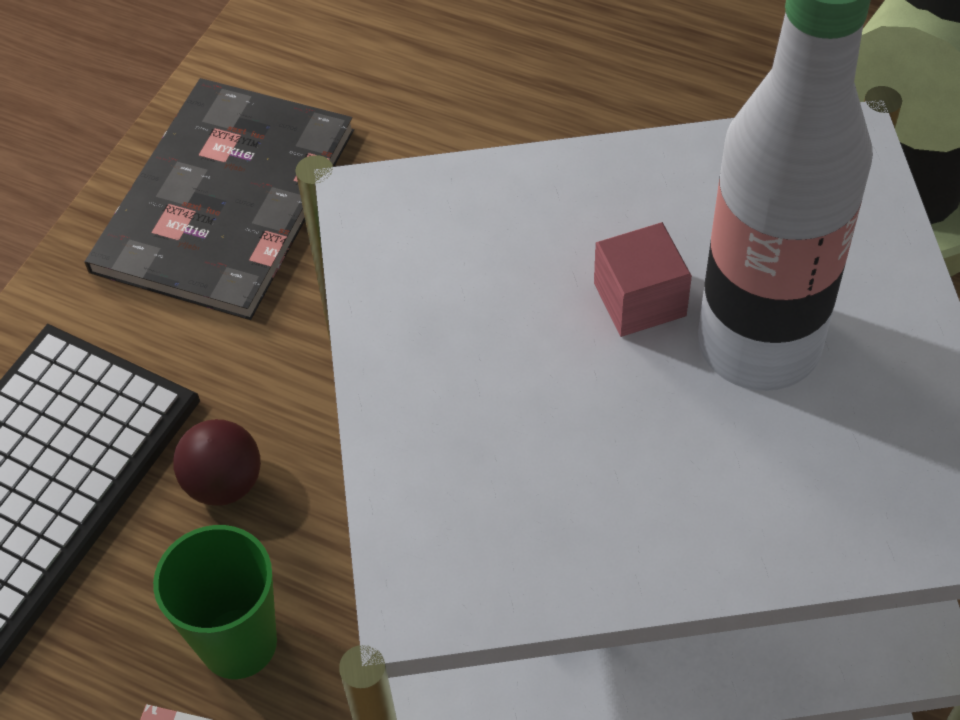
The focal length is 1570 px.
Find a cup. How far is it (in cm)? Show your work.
Pixel: (218, 595)
Opposite edges: (159, 606), (273, 598)
Size in the image = sqrt((273 - 159)^2 + (606 - 598)^2) = 114 px
Physical size ≈ 6.6 cm
Depth = focal length * physical size / size in the image = 1570 * 6.6 / 114 = 90.9 cm
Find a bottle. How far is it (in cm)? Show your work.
Pixel: (788, 203)
Opposite edges: (719, 181), (861, 202)
Size in the image = sqrt((861 - 719)^2 + (202 - 181)^2) = 144 px
Physical size ≈ 5.8 cm
Depth = focal length * physical size / size in the image = 1570 * 5.8 / 144 = 63.2 cm
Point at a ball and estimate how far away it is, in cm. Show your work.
Pixel: (217, 462)
Opposite edges: (186, 492), (247, 431)
Size in the image = sqrt((247 - 186)^2 + (492 - 431)^2) = 86 px
Physical size ≈ 5.5 cm
Depth = focal length * physical size / size in the image = 1570 * 5.5 / 86 = 100.4 cm
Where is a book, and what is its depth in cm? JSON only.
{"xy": [218, 199], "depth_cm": 117.9}
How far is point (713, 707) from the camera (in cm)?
80.0
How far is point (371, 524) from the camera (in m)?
0.711
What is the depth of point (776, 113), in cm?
61.2
